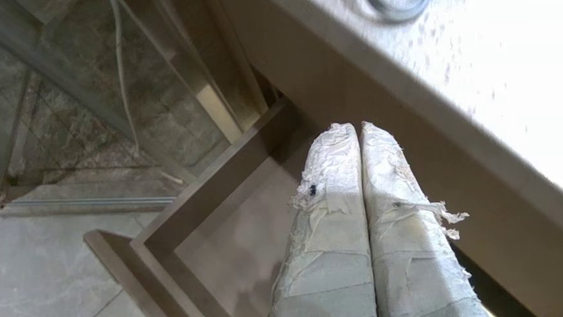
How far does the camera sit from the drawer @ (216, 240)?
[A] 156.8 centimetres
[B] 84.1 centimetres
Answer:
[B]
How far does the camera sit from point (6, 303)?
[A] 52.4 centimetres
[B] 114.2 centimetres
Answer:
[B]
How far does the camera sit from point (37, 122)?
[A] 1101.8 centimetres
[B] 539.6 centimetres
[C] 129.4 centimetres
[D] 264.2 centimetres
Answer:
[C]
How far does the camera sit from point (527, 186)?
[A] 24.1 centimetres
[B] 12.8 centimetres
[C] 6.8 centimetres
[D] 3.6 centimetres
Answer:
[A]
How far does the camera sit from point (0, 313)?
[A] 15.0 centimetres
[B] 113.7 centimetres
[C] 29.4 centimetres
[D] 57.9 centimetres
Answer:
[B]
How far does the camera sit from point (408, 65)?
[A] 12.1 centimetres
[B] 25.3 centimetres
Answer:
[B]
